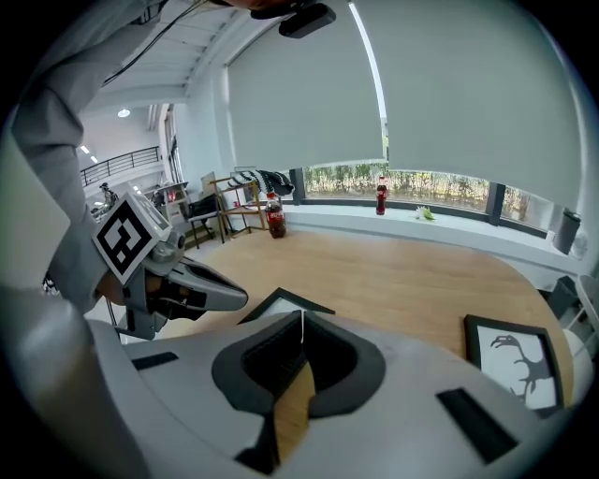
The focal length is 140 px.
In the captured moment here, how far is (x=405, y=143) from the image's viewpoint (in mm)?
687

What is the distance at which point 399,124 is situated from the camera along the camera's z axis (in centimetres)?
65.3

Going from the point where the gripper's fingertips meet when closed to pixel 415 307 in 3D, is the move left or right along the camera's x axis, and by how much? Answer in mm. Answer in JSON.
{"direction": "right", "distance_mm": 191}

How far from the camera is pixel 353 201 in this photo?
116.6 cm

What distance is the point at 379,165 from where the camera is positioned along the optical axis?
966 mm

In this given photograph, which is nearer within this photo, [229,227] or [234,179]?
[234,179]

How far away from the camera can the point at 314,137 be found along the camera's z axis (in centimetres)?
101.8

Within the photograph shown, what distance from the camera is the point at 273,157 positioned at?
4.380 ft

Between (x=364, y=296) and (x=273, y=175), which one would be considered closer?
(x=364, y=296)

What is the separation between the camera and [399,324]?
6.42 inches

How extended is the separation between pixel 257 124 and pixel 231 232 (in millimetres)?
1563

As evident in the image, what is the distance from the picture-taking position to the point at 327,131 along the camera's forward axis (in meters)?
0.941

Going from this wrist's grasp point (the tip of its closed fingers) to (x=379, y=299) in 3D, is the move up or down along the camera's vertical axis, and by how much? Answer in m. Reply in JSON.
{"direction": "down", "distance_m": 0.048}

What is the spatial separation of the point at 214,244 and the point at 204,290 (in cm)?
221.4

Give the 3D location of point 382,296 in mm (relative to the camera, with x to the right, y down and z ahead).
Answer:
(140, 97, 218)

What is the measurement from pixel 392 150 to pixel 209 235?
8.820 feet

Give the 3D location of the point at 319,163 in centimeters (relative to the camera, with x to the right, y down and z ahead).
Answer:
(14.7, -65.2, 110.1)

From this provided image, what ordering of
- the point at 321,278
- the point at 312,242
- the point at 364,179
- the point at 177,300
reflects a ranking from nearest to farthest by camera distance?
the point at 177,300, the point at 321,278, the point at 312,242, the point at 364,179

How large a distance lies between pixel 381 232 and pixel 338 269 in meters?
0.700

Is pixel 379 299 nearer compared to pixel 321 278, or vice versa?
pixel 379 299

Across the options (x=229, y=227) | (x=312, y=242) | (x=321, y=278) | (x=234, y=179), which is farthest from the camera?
(x=229, y=227)

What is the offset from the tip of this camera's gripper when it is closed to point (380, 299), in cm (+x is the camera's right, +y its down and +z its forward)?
(13.9, 4.8, 10.4)

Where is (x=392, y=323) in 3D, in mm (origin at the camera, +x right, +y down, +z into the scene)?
(132, 121, 167)

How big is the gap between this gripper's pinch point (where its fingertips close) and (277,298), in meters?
0.148

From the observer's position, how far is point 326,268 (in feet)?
1.037

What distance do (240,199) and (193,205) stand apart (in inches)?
26.43

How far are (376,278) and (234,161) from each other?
218.0cm
